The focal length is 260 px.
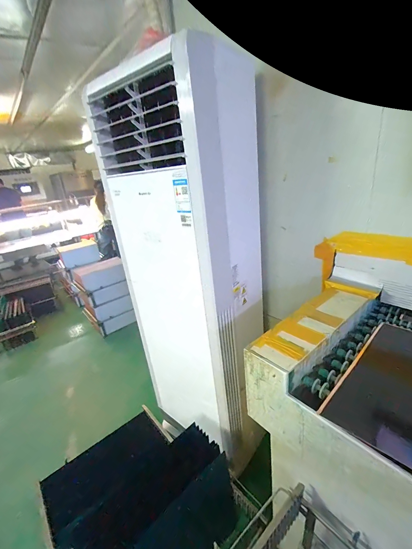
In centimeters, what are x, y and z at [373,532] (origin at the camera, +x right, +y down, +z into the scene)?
(39.1, 60.2, 60.7)

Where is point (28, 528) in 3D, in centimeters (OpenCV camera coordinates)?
(-86.7, 123.7, 127.0)

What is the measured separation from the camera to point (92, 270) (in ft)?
8.40

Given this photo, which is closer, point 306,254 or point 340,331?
point 340,331

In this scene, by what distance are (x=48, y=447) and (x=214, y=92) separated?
2124mm

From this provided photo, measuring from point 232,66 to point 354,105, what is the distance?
40.7cm

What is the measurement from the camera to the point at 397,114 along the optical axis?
2.479ft

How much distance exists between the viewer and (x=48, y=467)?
1541 mm

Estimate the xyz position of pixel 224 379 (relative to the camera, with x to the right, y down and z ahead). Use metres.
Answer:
(0.082, 0.468, 1.162)

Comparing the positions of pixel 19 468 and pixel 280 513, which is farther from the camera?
pixel 19 468

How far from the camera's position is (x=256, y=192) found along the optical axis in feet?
3.32

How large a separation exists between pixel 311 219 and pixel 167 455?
1.21 meters

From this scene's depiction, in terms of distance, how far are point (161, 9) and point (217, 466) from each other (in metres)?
2.05

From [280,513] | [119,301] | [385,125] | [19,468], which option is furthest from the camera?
[119,301]

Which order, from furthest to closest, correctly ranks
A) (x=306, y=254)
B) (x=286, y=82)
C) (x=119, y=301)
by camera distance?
(x=119, y=301) → (x=306, y=254) → (x=286, y=82)

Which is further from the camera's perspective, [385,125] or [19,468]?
[19,468]

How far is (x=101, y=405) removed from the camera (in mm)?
1869

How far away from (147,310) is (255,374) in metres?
0.91

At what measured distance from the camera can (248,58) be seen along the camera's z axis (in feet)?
2.53

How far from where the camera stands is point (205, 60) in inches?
27.53

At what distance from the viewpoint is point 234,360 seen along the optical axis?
1.18 m

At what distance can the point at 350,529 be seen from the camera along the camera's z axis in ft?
2.08

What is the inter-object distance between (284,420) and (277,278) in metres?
0.68
